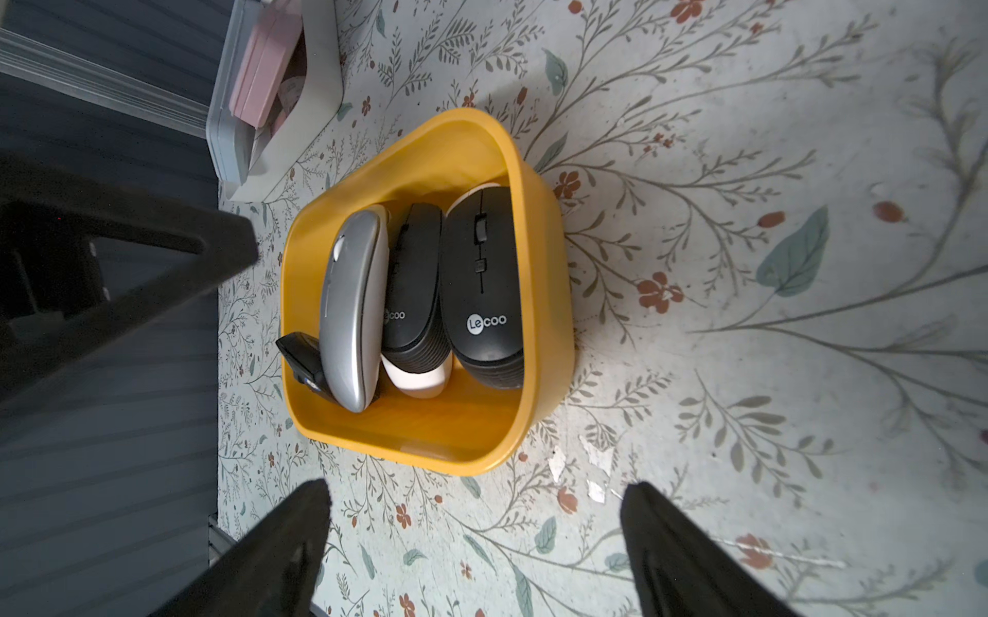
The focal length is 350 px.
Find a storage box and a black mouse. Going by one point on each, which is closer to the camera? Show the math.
Storage box: pixel (454, 433), depth ≈ 20.3 cm
Black mouse: pixel (478, 260), depth ≈ 17.3 cm
Comparison: 17.3 < 20.3
Answer: black mouse
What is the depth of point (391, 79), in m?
0.321
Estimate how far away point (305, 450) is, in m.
0.401
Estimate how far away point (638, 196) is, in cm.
17.6
